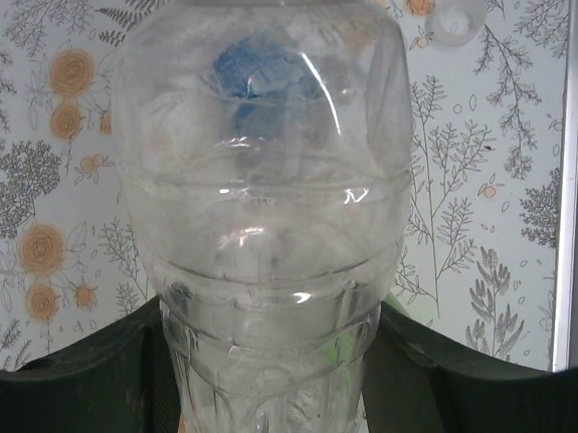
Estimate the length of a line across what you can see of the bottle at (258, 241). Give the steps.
Actual size ≈ 19.5 cm
Endpoints: (138, 241), (402, 241)
Apparent size = 402 - 138 = 264 px
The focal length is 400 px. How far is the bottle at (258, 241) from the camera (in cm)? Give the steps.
Distance = focal length · actual size / apparent size = 400 · 19.5 / 264 = 29.5 cm
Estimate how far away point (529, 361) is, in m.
0.26
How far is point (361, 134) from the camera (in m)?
0.29
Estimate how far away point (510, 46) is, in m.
0.27
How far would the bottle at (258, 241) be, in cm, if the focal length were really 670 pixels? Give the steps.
Distance = focal length · actual size / apparent size = 670 · 19.5 / 264 = 49.5 cm
